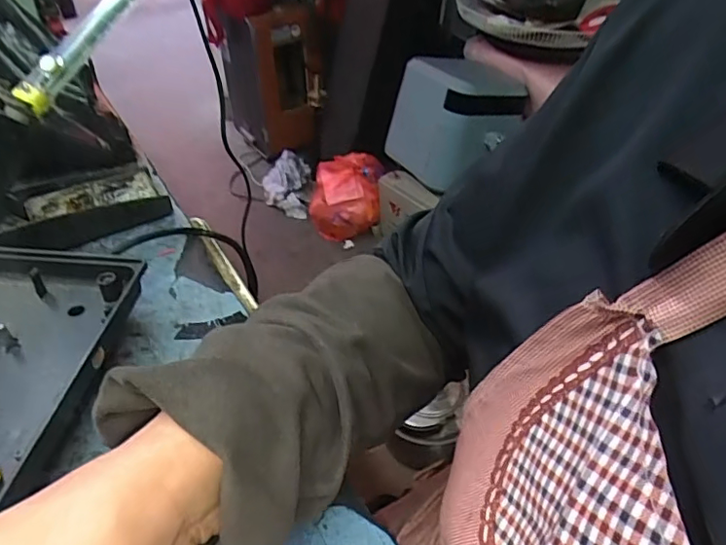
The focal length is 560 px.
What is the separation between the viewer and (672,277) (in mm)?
180

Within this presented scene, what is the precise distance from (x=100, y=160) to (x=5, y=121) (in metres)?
0.16

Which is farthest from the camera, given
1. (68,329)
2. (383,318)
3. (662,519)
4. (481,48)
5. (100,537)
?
(481,48)

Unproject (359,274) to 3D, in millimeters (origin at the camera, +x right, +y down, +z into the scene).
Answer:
(-2, 2, 357)

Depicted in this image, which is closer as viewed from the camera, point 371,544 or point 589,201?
point 589,201

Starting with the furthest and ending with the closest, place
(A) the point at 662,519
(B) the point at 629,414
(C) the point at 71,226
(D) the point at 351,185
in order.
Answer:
(D) the point at 351,185
(C) the point at 71,226
(B) the point at 629,414
(A) the point at 662,519

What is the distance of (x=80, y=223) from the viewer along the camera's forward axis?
1.659 ft

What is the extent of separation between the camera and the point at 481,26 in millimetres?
1755

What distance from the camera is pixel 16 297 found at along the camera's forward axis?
16.69 inches

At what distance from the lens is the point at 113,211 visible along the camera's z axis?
0.52 meters

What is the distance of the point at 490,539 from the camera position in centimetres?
21.9

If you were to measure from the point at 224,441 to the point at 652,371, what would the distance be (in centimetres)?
16.2

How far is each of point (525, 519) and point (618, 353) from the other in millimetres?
71

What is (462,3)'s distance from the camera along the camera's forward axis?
78.12 inches

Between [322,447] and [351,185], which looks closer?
[322,447]

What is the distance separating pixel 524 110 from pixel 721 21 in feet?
4.89

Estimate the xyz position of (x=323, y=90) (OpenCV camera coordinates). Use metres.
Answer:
(-0.144, -0.663, 2.058)

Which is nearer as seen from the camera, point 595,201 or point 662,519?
point 662,519

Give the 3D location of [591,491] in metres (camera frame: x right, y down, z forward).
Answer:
(0.068, 0.065, 0.167)

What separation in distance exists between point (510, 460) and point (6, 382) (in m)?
0.32

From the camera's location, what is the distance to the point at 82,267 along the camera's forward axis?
1.404 feet

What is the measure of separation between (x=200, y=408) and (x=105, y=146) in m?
0.45

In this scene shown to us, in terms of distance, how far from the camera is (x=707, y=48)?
0.20 meters
